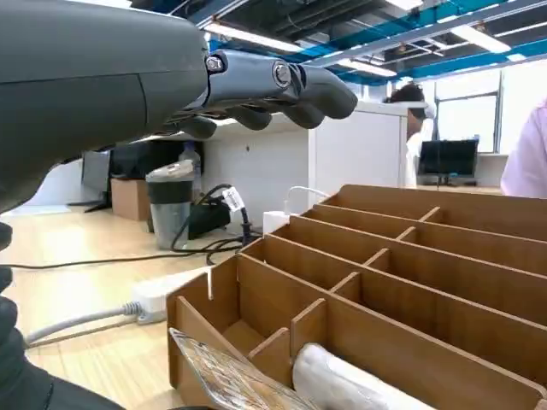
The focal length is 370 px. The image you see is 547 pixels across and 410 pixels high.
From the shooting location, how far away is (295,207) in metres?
0.479

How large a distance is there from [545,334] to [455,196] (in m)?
0.126

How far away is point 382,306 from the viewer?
178 millimetres

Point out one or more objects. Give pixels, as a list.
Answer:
- card (231, 377)
- organizer (440, 282)

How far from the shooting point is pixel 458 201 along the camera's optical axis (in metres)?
0.237

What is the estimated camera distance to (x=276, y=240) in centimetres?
25.2

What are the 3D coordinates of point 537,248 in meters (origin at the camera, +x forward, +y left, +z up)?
(0.168, -0.116, -0.019)

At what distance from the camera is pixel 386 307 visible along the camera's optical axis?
0.177 m

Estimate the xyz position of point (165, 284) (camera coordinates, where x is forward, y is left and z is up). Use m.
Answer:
(0.374, 0.111, -0.081)

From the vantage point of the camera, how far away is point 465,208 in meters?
0.233

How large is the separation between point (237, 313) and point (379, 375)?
0.125 meters

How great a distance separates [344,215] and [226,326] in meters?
0.113

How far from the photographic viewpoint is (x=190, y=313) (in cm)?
21.3

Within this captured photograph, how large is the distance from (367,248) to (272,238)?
6.7 cm

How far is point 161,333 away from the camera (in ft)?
1.058
